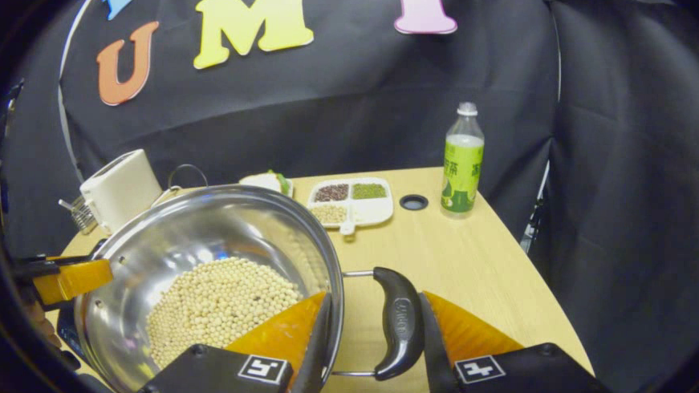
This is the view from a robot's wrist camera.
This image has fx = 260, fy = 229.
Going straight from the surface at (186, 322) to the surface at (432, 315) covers 21.0cm.
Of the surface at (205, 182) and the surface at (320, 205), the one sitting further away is the surface at (205, 182).
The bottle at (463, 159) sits 34.6cm from the camera.
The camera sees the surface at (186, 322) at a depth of 17.2cm.
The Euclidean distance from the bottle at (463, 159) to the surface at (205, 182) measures 73.1cm.
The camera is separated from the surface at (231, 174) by 72.6cm.
